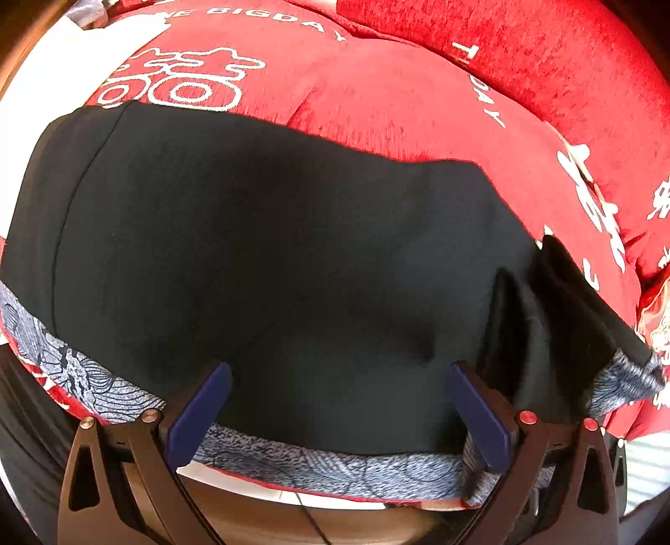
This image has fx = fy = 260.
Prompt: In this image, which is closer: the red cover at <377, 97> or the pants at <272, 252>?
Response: The pants.

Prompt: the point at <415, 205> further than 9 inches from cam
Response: Nope.

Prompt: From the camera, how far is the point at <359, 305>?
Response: About 4.7 inches.

